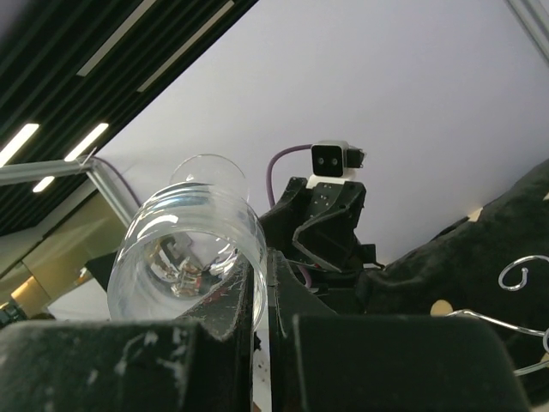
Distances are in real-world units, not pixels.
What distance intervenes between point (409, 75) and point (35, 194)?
4.036m

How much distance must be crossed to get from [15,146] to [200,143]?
8.416ft

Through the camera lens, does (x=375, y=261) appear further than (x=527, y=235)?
No

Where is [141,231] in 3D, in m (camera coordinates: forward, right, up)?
(0.146, -0.058, -0.010)

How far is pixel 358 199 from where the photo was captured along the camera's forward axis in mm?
355

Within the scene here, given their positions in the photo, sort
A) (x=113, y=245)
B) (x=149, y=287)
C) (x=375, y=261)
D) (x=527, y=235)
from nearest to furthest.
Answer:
(x=149, y=287)
(x=375, y=261)
(x=527, y=235)
(x=113, y=245)

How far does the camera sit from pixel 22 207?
11.893 ft

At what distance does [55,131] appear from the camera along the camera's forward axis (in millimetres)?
2810

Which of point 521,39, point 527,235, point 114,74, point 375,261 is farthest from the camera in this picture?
point 114,74

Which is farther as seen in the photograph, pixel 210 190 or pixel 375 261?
pixel 375 261

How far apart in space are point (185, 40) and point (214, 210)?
3.093 m

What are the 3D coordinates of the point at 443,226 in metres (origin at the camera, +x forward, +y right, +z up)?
(0.773, 0.392, -0.040)

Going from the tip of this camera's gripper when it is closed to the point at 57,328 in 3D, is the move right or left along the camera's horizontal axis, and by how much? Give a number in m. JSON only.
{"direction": "left", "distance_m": 0.018}

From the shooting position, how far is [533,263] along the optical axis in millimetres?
550

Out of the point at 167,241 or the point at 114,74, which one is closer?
the point at 167,241

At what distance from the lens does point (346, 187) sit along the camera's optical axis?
366 millimetres

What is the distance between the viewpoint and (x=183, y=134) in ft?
2.858

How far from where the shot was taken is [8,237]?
3864 mm

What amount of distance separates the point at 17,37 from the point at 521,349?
246.1cm

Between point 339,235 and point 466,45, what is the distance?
59.8 centimetres

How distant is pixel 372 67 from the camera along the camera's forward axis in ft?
2.405

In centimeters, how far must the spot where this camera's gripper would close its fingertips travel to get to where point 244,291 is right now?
5.4

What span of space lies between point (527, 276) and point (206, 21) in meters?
2.897

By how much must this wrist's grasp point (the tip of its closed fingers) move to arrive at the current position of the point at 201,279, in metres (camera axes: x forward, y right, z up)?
(0.019, -0.033, -0.015)

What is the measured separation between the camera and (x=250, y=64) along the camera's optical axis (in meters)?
0.792

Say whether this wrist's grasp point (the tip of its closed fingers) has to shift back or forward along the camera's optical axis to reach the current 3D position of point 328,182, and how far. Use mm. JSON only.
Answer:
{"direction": "forward", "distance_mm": 257}

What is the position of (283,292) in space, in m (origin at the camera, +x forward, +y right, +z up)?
(0.094, 0.003, -0.023)
